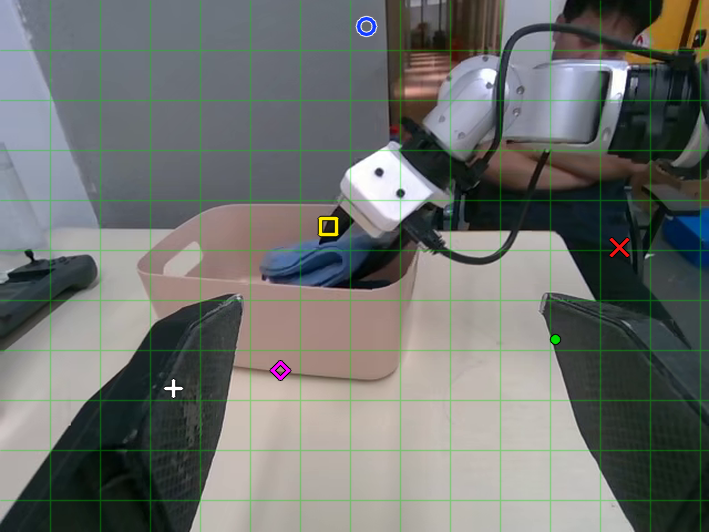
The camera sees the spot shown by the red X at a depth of 38.9 inches.
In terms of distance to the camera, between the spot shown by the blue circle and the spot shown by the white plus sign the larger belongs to the spot shown by the blue circle.
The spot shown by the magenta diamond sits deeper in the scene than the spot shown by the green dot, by 10.7 inches.
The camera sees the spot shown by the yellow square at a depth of 14.4 inches.
